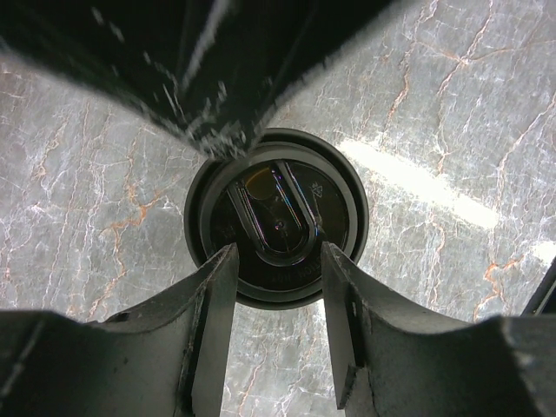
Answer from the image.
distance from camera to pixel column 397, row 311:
7.7 cm
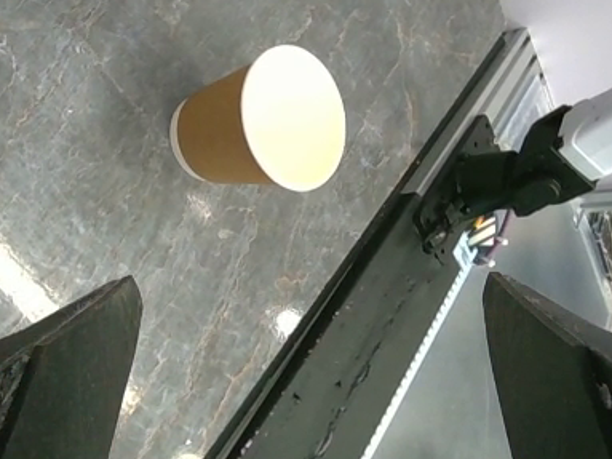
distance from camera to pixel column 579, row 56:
85.2 cm
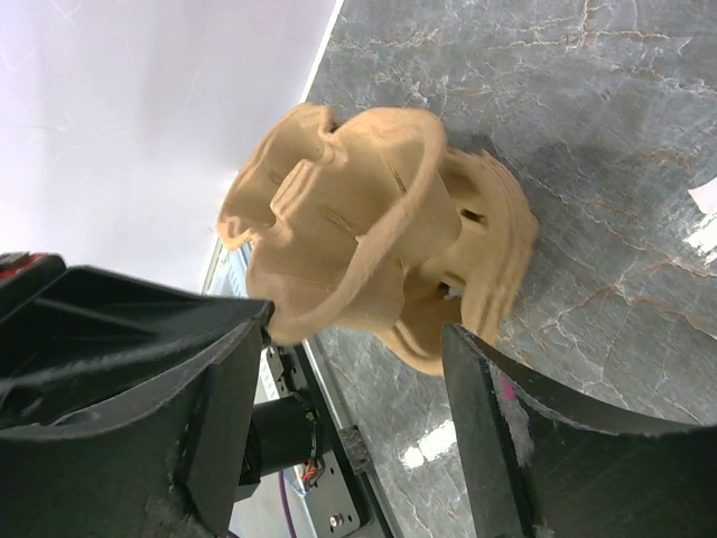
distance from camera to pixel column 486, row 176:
18.4 cm
